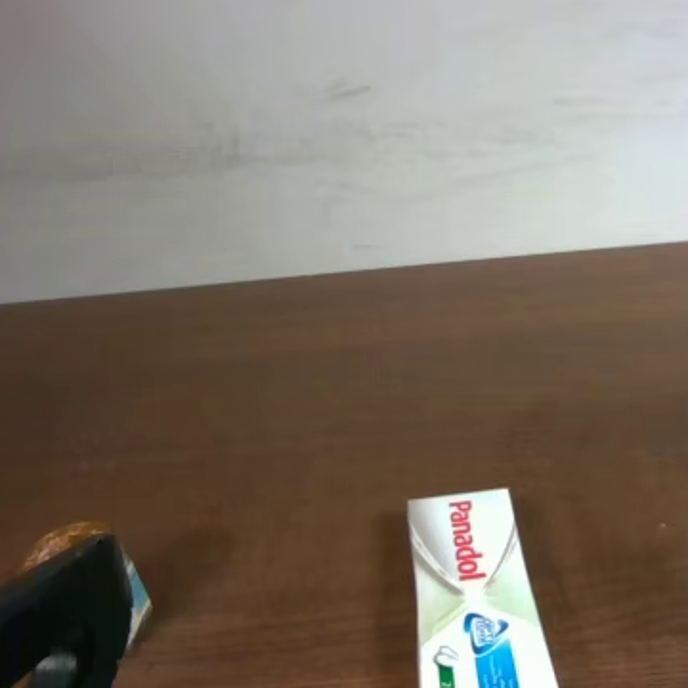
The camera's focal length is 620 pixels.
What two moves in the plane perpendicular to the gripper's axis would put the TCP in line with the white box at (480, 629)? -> 1.9 centimetres to the right and 13.0 centimetres down
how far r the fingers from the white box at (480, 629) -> Approximately 16.2 centimetres
